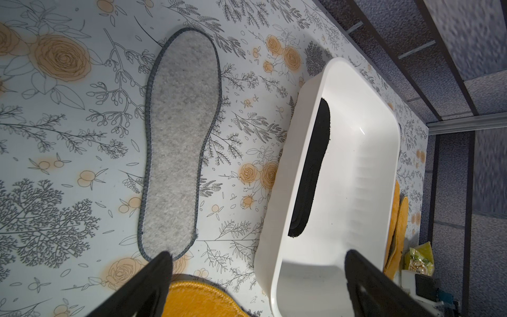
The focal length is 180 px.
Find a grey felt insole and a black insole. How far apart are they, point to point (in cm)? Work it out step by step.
Grey felt insole: at (183, 102), depth: about 21.8 cm
Black insole: at (319, 140), depth: about 31.6 cm
Offset across the image: about 20.4 cm
Depth offset = 31.6 - 21.8 = 9.8 cm
Distance = sqrt(offset across the image^2 + depth offset^2) = sqrt(20.4^2 + 9.8^2) = 22.6 cm
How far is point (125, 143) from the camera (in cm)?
18.8
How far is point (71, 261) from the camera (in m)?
0.165
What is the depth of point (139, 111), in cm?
19.6
